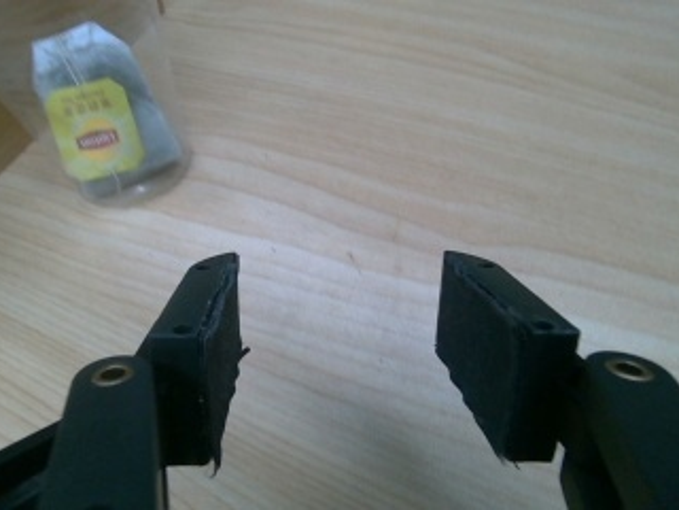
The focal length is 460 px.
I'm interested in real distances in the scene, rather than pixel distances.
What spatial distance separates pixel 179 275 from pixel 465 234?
10.1 cm

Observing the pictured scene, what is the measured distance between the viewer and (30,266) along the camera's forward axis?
0.512 feet

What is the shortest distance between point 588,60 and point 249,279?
0.610 ft

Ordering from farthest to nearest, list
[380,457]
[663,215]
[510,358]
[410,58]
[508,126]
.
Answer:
[410,58] → [508,126] → [663,215] → [380,457] → [510,358]

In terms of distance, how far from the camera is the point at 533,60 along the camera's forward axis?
220mm

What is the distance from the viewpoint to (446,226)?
0.551 ft

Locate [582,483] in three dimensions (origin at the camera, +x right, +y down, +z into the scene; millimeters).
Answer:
(34, 32, 68)

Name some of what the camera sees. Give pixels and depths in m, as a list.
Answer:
- tea bag (100, 128): 0.160 m

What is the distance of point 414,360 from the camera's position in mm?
141

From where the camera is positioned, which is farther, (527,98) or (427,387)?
(527,98)

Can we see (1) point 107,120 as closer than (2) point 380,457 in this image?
No

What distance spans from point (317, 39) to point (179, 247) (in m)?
0.134

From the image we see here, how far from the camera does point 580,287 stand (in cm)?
15.5

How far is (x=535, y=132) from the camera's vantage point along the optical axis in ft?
0.636

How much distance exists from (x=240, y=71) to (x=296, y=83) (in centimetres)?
2.9

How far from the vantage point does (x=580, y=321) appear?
149mm

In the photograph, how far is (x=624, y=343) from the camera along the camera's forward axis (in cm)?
14.5

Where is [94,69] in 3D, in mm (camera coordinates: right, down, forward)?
(-86, -66, 155)
